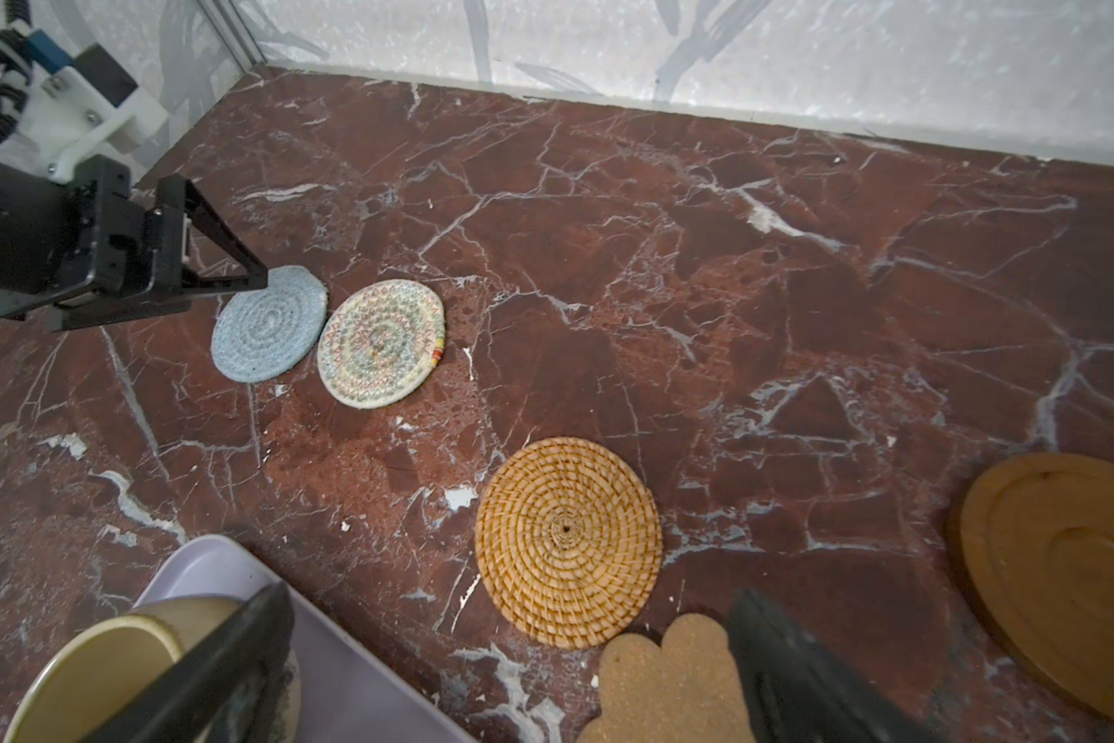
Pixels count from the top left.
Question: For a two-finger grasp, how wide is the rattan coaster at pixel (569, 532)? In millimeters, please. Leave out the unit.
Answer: 106

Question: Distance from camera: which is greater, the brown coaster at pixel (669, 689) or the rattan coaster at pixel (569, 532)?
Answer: rattan coaster

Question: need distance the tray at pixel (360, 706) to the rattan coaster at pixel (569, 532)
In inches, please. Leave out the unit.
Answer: 5.6

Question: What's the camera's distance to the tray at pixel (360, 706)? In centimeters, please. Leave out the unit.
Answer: 23.7

